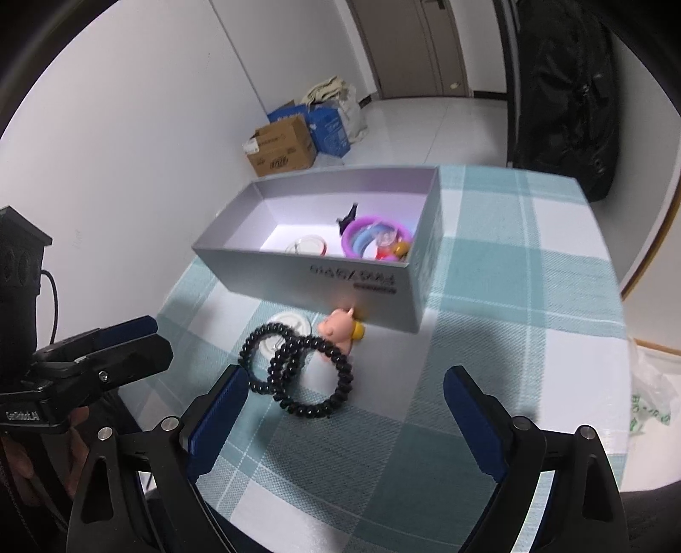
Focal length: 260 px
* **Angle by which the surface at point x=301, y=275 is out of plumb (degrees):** 0 degrees
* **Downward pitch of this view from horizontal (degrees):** 46 degrees
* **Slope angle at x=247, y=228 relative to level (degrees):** 89 degrees
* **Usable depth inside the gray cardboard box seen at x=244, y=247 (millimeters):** 60 mm
